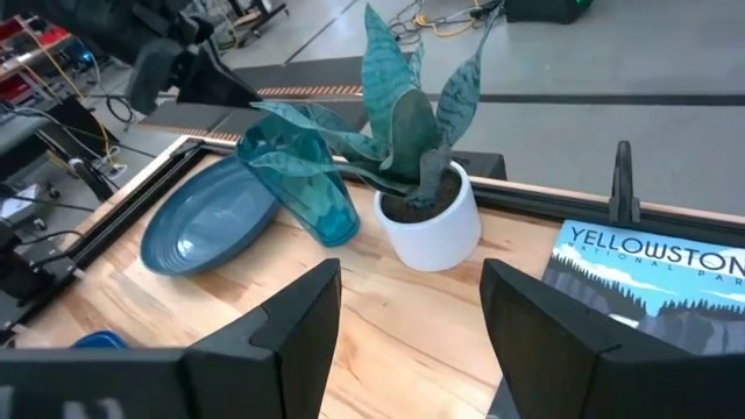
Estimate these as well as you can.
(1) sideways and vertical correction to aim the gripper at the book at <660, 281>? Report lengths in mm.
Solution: right: 222, then down: 104
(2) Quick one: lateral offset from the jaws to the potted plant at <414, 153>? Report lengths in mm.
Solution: right: 18
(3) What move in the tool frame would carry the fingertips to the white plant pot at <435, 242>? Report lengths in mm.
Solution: right: 46, then down: 98, then forward: 237
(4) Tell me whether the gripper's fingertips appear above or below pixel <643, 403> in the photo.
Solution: above
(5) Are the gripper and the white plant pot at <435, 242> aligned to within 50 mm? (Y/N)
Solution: N
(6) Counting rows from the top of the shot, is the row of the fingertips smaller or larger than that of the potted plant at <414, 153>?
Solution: larger
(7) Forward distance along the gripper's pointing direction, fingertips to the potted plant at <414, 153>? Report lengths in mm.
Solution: 185
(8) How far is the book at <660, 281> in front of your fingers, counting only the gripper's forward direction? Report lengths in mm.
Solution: 175
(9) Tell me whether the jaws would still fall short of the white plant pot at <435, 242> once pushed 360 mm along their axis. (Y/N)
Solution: N
